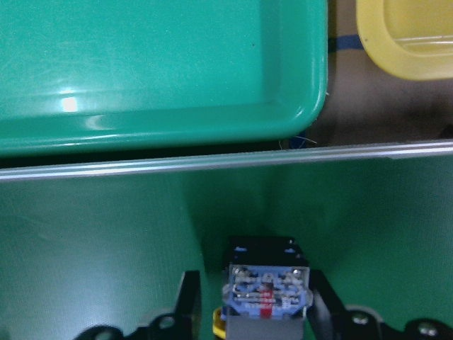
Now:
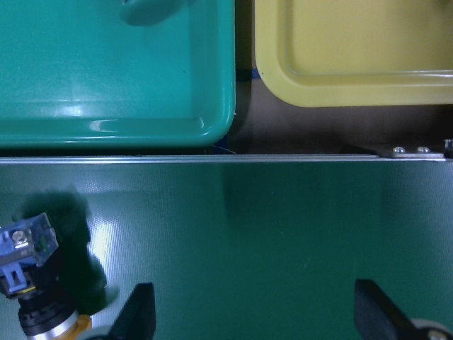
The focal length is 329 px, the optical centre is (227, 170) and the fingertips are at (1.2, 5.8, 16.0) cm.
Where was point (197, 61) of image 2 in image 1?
[269, 30]
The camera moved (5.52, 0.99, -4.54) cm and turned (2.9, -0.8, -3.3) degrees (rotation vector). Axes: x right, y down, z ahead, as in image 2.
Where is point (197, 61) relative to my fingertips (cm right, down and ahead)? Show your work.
Match in image 1: (269, 30)
Lens distortion: small
With the camera's turn undone = (269, 30) rotated by (-2.9, 0.8, 3.3) degrees = (280, 52)
Parallax in x = 280 - 197 = 83 px
Pixels from centre = 280 - 227 = 53 px
Depth = (focal length * move right - pixels from centre * move ahead) / parallax = (329 * 5.52 - 53 * (-4.54)) / 83 = (1816.08 - (-240.62)) / 83 = 2056.7 / 83 = 24.8 cm
Right of the camera = (x - centre x) * depth / focal length = (197 - 227) * 24.8 / 329 = -2.3 cm
Down from the camera = (y - centre y) * depth / focal length = (61 - 170) * 24.8 / 329 = -8.2 cm
Offset = (right, down, depth) - fingertips = (-2.3, -8.2, 24.8) - (1.2, 5.8, 16.0) = (-3.5, -14.0, 8.8) cm
Between the fingers? no
